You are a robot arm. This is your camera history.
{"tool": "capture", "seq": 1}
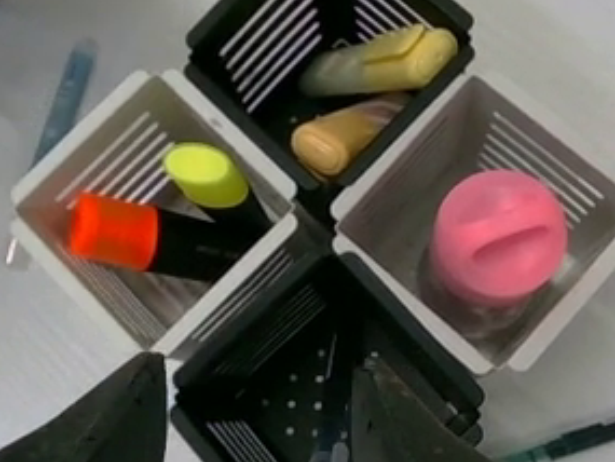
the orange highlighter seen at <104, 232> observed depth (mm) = 332
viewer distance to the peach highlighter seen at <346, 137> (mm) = 307
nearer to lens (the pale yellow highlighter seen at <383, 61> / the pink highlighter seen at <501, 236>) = pink highlighter
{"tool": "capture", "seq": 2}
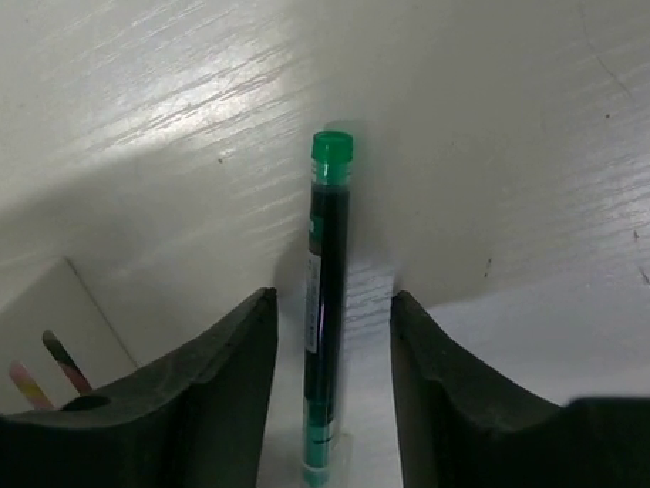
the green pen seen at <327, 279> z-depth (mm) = 141
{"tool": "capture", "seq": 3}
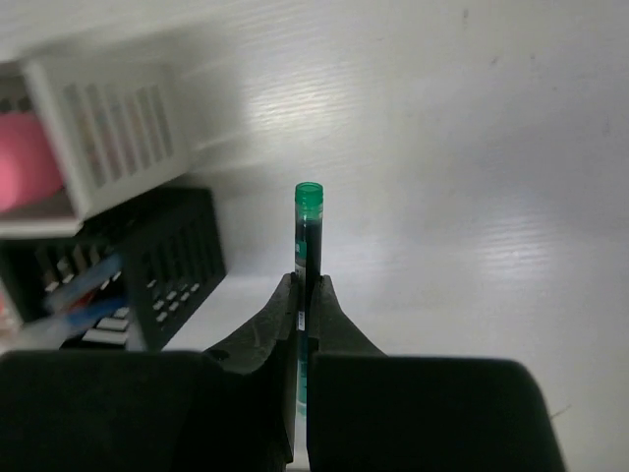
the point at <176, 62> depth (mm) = 255
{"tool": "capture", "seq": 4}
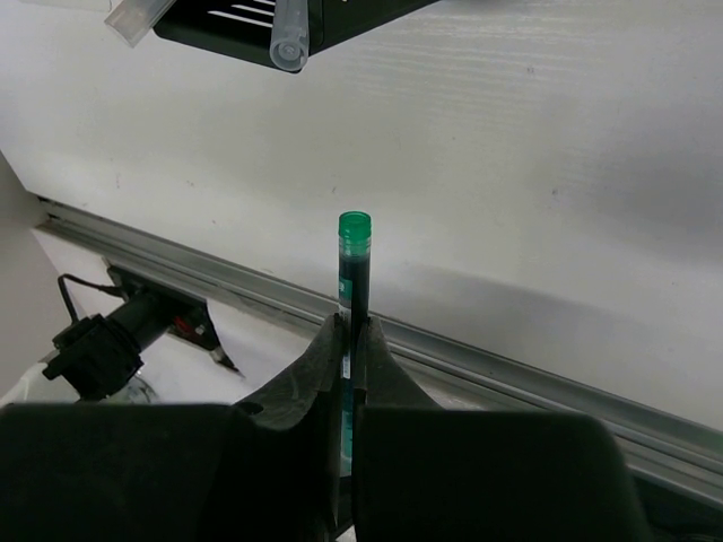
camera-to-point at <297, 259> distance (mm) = 380
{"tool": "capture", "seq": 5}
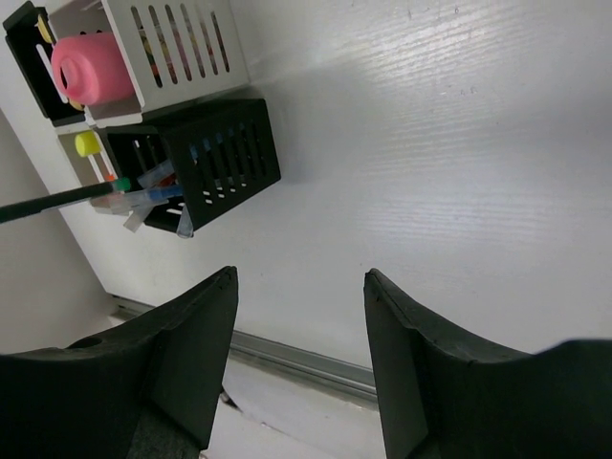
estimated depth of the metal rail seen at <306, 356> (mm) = 479
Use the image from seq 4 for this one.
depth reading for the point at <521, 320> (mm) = 293
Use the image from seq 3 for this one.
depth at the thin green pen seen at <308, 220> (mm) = 128
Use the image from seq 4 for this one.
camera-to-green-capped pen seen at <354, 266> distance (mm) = 130
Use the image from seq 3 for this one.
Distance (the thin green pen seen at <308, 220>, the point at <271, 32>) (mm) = 163
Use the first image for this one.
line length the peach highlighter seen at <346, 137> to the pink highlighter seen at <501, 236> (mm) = 74
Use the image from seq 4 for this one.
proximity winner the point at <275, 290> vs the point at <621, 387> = point at <621, 387>
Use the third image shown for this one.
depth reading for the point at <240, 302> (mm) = 323
